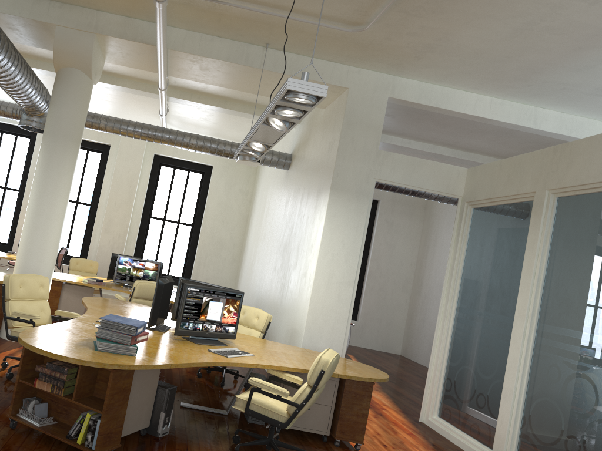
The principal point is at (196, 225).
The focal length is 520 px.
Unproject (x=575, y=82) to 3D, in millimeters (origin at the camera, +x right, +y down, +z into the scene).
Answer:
(4466, -1687, 6144)

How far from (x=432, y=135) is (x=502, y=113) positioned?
217 centimetres

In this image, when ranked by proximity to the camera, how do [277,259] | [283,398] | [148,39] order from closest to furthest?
[283,398] < [148,39] < [277,259]

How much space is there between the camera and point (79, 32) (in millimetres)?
6774

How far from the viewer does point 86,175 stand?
2015 cm

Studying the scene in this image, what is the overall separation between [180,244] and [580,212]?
17090 millimetres

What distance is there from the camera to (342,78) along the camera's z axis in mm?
6921

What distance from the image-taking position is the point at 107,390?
3.64 metres

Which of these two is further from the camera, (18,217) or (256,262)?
(18,217)

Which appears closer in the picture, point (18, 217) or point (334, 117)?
point (334, 117)

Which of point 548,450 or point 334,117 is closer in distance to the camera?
point 548,450

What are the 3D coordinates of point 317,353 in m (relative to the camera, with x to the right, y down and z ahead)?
(1.38, 1.46, 5.94)

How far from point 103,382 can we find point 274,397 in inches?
53.6

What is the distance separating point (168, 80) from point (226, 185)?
5.79 meters

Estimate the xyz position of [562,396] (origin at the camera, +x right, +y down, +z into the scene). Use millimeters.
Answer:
(3345, 1569, 4772)

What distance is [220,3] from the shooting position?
582 cm

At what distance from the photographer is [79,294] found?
901cm

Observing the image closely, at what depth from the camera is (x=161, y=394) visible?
14.6 feet

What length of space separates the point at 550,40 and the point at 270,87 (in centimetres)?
335

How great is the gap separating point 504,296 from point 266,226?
5.45m

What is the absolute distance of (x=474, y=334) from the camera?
6238 millimetres

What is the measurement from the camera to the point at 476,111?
701 centimetres

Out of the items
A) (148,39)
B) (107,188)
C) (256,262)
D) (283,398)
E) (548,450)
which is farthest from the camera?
(107,188)
